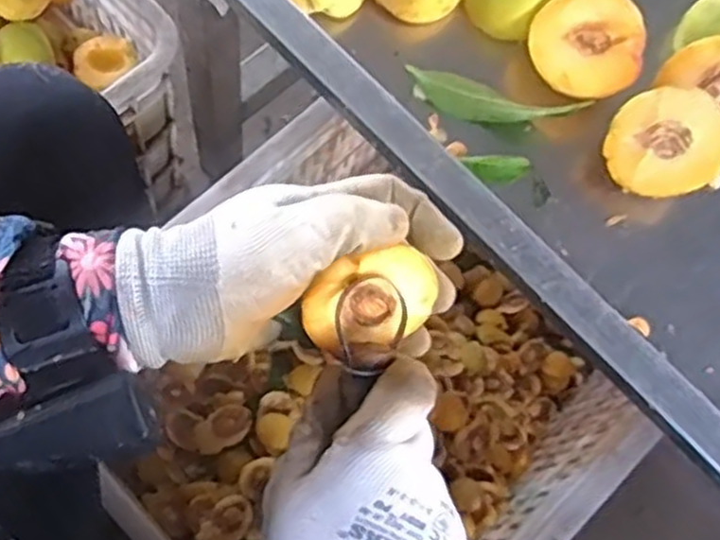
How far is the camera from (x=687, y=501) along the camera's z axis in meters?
0.838

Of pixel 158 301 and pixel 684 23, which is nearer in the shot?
pixel 158 301

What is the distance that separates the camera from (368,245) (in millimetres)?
321

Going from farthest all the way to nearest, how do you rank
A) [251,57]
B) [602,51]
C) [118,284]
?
[251,57]
[602,51]
[118,284]

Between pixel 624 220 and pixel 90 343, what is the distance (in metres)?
0.320

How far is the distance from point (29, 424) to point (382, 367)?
153 mm

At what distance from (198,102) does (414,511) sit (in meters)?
0.512

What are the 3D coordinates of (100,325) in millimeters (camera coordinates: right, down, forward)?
(-108, 23, 301)

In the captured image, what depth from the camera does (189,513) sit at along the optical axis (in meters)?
0.531

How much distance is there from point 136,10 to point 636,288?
1.458 ft

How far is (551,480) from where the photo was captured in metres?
0.605

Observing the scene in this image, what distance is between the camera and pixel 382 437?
0.318 m

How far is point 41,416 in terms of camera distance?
0.299 meters

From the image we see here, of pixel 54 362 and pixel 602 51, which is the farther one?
pixel 602 51

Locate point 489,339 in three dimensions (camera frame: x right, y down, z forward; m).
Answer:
(0.129, 0.072, 0.798)

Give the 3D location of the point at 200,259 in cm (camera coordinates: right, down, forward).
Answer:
(-6.4, -0.4, 29.7)

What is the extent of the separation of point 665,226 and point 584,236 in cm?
5.0

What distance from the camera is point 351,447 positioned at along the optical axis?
31.9 cm

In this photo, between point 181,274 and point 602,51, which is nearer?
point 181,274

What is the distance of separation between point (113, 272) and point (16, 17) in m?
0.450

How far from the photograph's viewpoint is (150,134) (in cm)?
69.1

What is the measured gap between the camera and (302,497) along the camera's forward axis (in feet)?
1.036

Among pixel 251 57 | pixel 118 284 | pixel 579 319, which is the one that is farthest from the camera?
pixel 251 57
